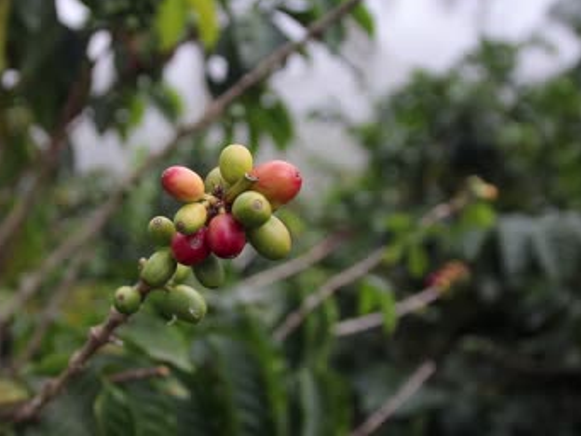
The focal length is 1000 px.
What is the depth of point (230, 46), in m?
0.558
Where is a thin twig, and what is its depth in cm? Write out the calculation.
Position in the image: (360, 269)
Opposite edges: (275, 331), (465, 195)
Span in the image = √((465 - 275)² + (331 - 195)²) = 234 px
Actual span ≈ 14.9 cm
Depth = focal length × actual span / span in the image = 1000 × 14.9 / 234 = 63.7 cm
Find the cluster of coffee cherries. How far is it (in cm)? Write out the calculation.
Position in the image: (212, 230)
Opposite edges: (132, 312), (280, 160)
Span in the image = √((280 - 132)² + (312 - 160)²) = 212 px
Actual span ≈ 6.4 cm
Depth = focal length × actual span / span in the image = 1000 × 6.4 / 212 = 30.2 cm
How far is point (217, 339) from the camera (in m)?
0.498
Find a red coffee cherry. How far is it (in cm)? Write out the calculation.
Position in the image: (278, 181)
Opposite edges: (253, 171), (299, 189)
Span in the image = √((299 - 253)² + (189 - 171)²) = 49 px
Actual span ≈ 1.5 cm
Depth = focal length × actual span / span in the image = 1000 × 1.5 / 49 = 30.6 cm
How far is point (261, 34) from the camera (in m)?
0.543
